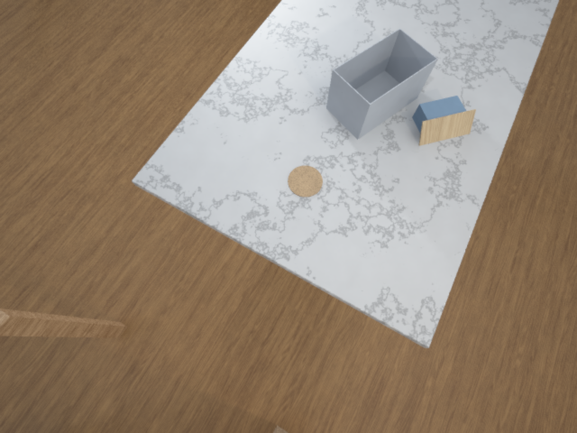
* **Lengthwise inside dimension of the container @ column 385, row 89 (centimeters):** 25.7 cm
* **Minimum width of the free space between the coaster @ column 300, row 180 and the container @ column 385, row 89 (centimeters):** 16.9 cm
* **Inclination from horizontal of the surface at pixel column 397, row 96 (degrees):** 90 deg
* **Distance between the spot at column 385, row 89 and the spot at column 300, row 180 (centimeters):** 44.4 cm
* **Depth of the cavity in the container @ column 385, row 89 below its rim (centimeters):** 15.6 cm
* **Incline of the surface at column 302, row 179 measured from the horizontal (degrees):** 0 deg
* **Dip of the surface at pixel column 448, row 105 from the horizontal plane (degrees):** 0 deg
